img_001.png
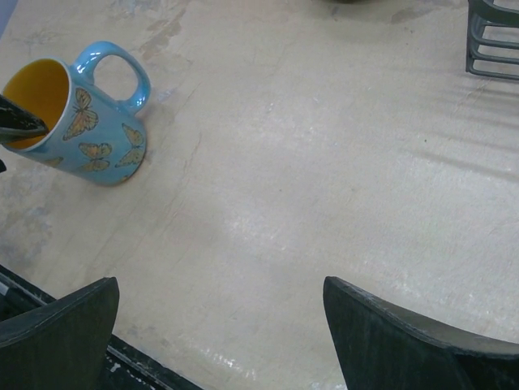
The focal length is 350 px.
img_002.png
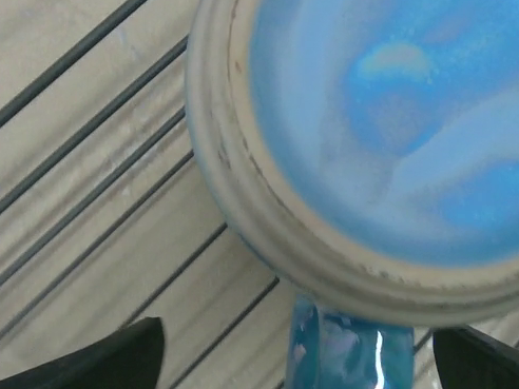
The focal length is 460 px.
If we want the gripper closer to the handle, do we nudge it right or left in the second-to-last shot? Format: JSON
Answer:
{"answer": "left"}
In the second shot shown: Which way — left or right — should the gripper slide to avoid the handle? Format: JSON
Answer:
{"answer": "left"}
